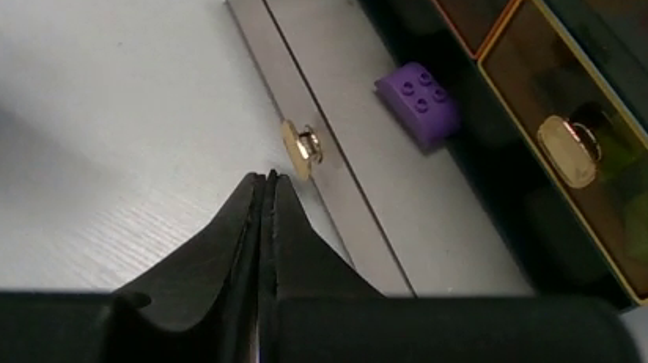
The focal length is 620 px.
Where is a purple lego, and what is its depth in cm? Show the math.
Position in the image: (412, 95)
Edge pixels: (394, 71), (447, 136)
Size in the image = sqrt((447 - 394)**2 + (136 - 71)**2) = 84 px
Physical size ~ 6.0 cm
Depth = focal length * physical size / size in the image = 620 * 6.0 / 84 = 44.3 cm
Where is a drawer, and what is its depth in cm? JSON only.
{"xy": [647, 222], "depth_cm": 29.6}
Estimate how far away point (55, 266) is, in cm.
37.5
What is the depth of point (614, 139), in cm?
30.1
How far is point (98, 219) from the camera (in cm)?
39.3
